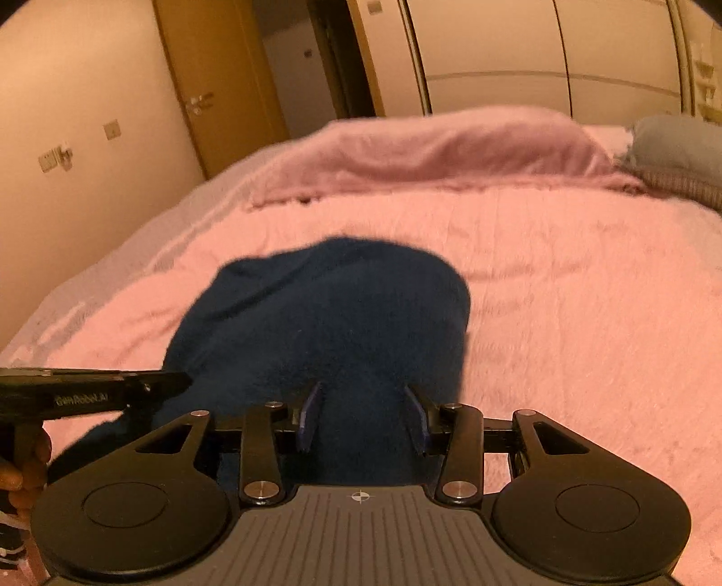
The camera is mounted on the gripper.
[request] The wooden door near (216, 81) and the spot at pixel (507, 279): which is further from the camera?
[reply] The wooden door near (216, 81).
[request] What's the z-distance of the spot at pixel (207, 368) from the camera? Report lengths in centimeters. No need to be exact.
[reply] About 18 centimetres.
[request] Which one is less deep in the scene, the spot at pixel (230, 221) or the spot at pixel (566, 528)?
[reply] The spot at pixel (566, 528).
